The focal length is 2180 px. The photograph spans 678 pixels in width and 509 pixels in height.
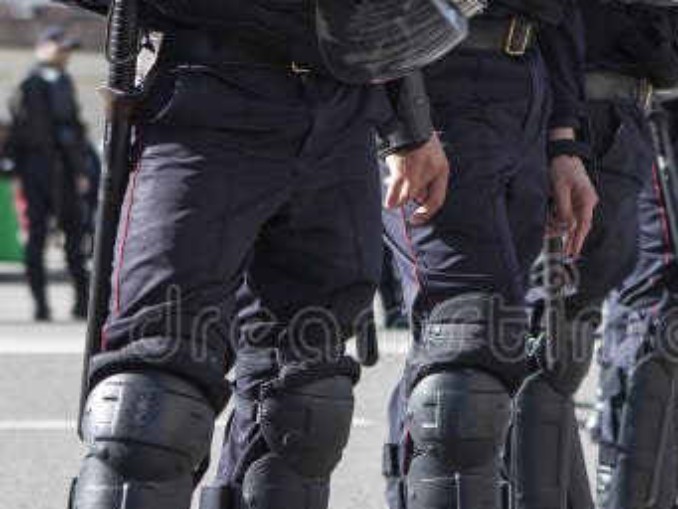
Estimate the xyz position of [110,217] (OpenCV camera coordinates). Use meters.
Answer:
(-0.33, -0.05, 3.21)

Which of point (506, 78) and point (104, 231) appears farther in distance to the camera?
point (506, 78)

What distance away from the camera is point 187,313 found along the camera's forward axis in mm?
3120

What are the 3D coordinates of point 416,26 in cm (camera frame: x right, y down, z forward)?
(12, -34, 327)

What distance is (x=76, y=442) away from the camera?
7.59m

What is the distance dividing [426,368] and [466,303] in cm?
14

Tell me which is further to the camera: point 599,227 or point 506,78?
point 599,227

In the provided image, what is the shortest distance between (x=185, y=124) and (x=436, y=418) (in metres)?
0.82

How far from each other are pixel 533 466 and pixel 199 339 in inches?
55.7

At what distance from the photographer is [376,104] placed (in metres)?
3.44

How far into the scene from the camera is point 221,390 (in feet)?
10.4

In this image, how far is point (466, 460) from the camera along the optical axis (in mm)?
3713

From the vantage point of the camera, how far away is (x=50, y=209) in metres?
14.0

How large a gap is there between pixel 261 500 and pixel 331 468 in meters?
0.13

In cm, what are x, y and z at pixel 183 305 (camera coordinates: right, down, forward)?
(-22, 7, 312)

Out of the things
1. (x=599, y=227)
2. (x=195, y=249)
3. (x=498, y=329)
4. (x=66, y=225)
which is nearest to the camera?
(x=195, y=249)

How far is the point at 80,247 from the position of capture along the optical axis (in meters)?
15.2

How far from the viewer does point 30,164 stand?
13836 millimetres

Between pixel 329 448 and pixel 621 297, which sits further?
pixel 621 297

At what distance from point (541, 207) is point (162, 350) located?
1203 millimetres

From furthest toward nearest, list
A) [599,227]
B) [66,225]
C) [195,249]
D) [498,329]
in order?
[66,225]
[599,227]
[498,329]
[195,249]

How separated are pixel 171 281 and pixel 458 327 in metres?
0.82

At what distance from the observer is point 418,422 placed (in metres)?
3.77
